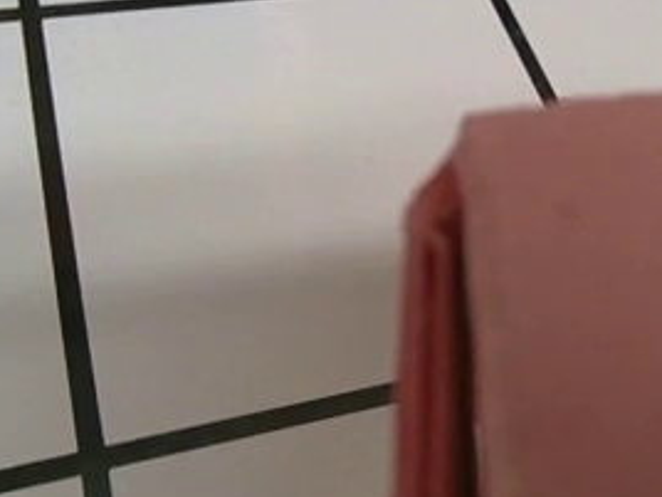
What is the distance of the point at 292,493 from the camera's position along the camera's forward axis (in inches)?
5.98

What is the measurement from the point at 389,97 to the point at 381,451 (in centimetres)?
7.8

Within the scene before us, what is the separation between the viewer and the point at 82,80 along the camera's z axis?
200 mm

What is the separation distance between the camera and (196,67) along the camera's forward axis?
8.03 inches

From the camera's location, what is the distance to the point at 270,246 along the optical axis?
17.9cm

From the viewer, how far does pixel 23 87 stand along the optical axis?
19.8cm

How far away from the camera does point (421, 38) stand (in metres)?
0.214

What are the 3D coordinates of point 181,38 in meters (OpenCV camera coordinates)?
(-0.030, -0.043, 0.209)

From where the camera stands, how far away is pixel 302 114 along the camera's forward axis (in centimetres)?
19.8

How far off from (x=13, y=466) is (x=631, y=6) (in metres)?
0.165

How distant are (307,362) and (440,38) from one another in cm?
8.6

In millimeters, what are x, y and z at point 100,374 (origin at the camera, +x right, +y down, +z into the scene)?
(-36, 20, 163)

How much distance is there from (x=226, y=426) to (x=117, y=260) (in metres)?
0.037

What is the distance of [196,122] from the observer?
0.195 metres

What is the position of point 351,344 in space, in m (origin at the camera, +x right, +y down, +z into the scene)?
(0.004, 0.016, 0.168)

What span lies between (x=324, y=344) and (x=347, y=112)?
0.178ft

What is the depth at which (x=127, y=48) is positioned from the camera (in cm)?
20.6
